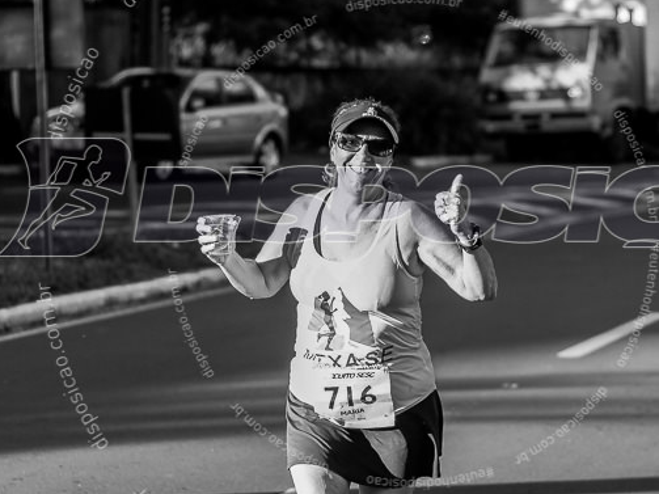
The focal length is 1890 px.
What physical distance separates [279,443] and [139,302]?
624 cm

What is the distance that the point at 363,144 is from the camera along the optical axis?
468 cm

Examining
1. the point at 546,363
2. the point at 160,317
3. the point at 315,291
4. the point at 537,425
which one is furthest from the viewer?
the point at 160,317

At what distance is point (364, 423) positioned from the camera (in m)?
4.73

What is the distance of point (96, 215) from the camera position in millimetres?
17926

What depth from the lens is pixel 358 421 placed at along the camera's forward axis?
4.73 metres

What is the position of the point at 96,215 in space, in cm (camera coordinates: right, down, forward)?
(-219, -30, 1793)

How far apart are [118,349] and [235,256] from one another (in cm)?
733

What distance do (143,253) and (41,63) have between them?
2311 mm

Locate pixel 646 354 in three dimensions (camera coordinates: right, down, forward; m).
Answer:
(1.97, 0.67, 11.68)

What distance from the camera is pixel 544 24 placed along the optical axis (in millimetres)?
35159

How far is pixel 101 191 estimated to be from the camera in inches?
768

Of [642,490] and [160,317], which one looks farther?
[160,317]

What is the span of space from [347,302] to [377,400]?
256 mm

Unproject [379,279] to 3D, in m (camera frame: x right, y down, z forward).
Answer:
(0.12, 0.08, 4.72)

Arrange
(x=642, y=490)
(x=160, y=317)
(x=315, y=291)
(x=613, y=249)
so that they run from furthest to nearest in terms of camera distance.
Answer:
(x=613, y=249) → (x=160, y=317) → (x=642, y=490) → (x=315, y=291)

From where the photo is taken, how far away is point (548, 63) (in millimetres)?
34255

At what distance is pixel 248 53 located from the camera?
3528 cm

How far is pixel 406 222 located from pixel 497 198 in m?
17.4

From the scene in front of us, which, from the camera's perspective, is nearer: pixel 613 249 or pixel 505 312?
pixel 505 312

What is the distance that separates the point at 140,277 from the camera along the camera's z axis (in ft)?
50.8

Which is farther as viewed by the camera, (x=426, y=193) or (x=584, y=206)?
(x=584, y=206)

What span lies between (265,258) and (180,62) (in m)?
32.7
